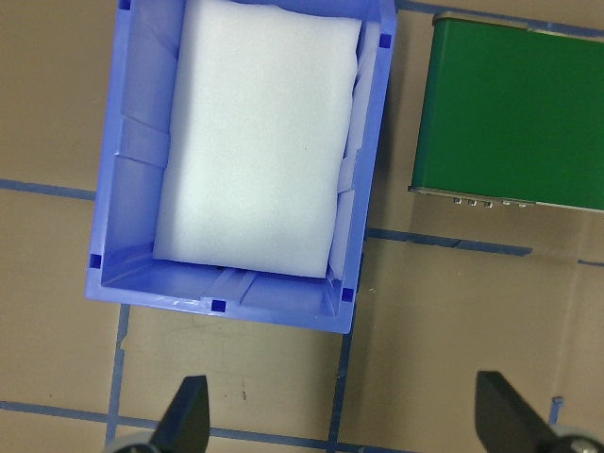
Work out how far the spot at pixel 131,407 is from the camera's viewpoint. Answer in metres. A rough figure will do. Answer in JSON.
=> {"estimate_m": 0.47}
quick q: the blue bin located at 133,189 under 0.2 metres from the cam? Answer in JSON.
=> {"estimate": false}
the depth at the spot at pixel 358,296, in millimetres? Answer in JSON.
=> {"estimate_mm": 469}
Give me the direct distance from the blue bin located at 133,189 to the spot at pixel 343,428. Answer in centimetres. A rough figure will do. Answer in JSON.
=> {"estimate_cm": 33}
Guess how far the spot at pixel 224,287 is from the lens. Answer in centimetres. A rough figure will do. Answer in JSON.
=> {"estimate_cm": 37}
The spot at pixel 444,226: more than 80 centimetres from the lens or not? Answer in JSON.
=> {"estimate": false}
